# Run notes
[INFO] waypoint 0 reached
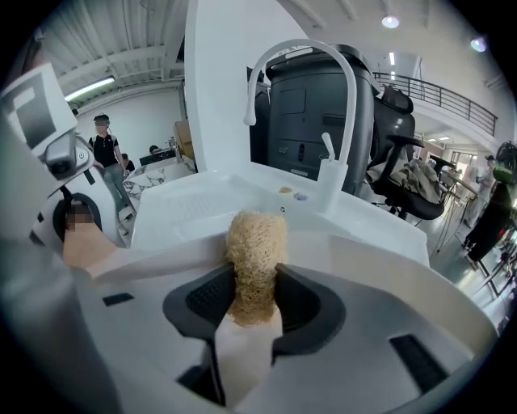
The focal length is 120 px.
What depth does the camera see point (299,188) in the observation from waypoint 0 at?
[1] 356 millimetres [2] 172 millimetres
[1]

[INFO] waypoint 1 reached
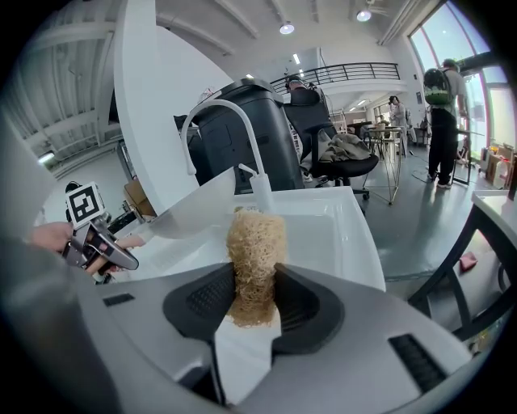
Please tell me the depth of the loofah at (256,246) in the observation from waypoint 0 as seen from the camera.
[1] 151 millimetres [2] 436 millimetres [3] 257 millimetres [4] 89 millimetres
[4]

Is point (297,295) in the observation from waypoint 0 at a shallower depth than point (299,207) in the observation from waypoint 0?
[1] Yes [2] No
[1]

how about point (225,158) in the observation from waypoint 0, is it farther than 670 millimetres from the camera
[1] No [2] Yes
[1]

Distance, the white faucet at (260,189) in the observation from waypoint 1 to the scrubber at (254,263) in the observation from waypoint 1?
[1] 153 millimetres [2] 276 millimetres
[2]

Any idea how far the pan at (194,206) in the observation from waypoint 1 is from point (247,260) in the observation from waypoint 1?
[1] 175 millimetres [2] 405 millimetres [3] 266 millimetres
[1]

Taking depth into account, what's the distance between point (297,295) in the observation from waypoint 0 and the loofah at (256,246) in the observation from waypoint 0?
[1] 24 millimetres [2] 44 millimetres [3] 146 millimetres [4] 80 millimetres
[2]

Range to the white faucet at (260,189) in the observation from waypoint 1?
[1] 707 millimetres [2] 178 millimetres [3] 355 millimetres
[3]

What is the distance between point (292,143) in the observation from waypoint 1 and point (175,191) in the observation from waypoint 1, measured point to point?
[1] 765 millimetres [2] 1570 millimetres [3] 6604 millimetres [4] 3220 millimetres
[1]

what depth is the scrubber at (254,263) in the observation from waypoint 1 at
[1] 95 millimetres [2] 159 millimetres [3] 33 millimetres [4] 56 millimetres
[1]

